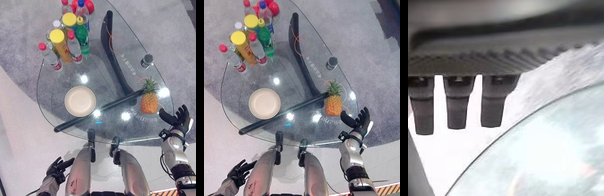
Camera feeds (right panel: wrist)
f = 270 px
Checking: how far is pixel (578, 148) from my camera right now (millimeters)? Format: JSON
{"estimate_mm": 236}
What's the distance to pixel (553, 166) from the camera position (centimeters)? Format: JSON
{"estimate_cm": 24.2}
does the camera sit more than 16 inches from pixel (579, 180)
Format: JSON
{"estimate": false}
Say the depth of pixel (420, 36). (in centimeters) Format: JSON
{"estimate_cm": 4.9}
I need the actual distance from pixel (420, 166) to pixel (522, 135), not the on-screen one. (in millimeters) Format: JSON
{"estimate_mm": 220}
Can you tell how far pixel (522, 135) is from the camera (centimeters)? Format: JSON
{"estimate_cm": 27.8}
